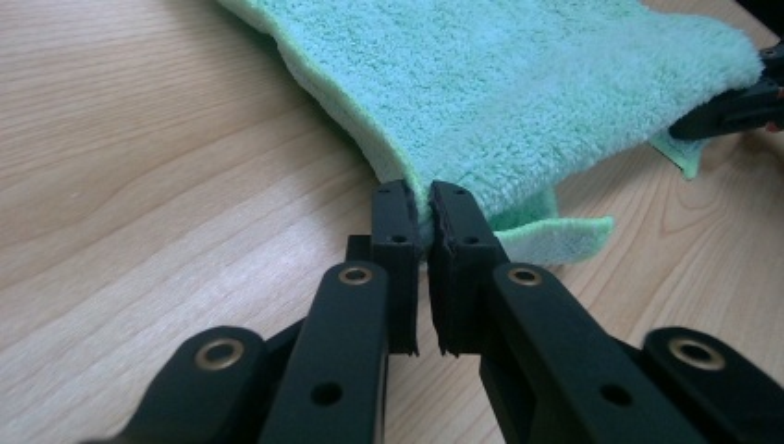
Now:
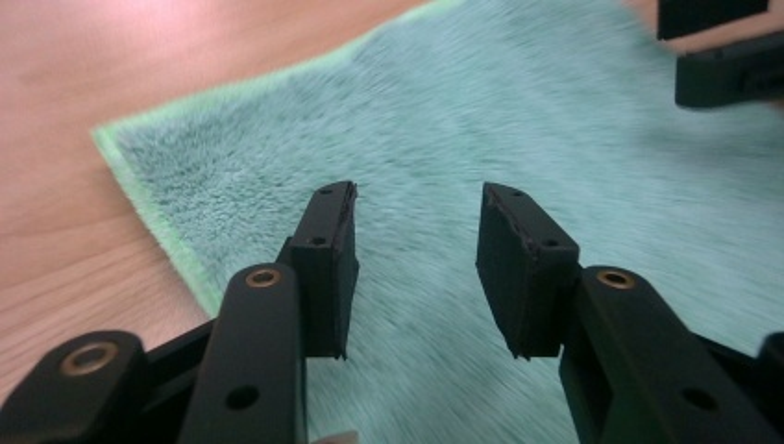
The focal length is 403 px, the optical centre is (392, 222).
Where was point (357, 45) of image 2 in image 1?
out of view
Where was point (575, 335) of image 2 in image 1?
on the gripper
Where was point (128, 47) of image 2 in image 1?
out of view
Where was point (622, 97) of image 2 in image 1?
out of view
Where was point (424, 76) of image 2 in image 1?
out of view
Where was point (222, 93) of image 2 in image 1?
out of view
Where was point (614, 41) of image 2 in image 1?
out of view
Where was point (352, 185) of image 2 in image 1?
on the gripper
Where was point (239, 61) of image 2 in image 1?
out of view
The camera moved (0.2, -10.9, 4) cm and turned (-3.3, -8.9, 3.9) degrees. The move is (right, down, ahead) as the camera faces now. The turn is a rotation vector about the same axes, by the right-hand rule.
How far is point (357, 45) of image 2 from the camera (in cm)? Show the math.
Same point in image 1: out of view, so can't triangulate
Depth by eye ≈ 17.3 cm
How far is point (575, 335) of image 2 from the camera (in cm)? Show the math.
Same point in image 1: it moves with the camera, so can't triangulate
Depth by eye ≈ 7.5 cm
